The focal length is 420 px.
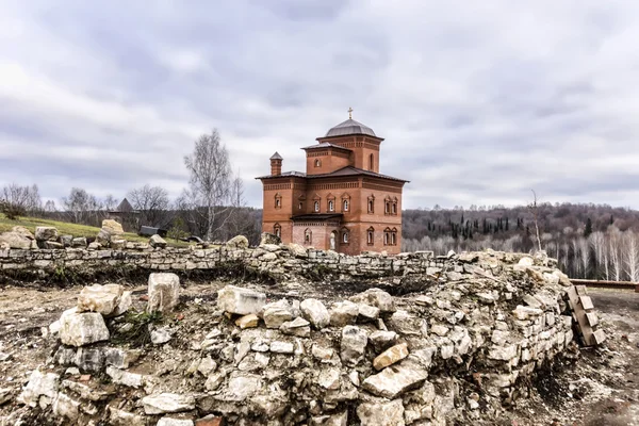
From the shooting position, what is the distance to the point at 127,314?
501 centimetres

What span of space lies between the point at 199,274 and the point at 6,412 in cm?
564

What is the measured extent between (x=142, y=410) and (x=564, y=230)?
68.4 m

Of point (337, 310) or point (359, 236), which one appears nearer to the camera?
point (337, 310)

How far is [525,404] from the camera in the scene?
19.8 feet

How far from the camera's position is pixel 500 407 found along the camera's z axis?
5602mm

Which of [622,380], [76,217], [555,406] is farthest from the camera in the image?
[76,217]

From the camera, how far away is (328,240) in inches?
1091

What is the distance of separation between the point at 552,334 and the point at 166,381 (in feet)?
21.5

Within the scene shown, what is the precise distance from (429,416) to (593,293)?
12.5m

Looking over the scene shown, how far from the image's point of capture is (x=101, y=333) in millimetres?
4590

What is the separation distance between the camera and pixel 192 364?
4355 mm

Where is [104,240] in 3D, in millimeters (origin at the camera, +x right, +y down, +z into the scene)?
(-5388, 682, 10656)

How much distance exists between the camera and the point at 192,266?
10.1 meters

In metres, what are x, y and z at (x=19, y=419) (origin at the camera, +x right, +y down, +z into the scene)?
(-3.00, 2.06, 4.24)

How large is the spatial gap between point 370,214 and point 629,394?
862 inches

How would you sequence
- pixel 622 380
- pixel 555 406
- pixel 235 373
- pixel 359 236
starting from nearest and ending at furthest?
1. pixel 235 373
2. pixel 555 406
3. pixel 622 380
4. pixel 359 236

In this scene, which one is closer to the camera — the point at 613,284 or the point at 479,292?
the point at 479,292

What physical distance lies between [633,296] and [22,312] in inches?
641

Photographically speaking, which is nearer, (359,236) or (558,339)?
(558,339)

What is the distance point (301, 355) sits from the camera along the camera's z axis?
4426 millimetres

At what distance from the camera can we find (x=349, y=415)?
4.21m

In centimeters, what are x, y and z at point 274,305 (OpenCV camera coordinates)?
(-52, 107, 492)
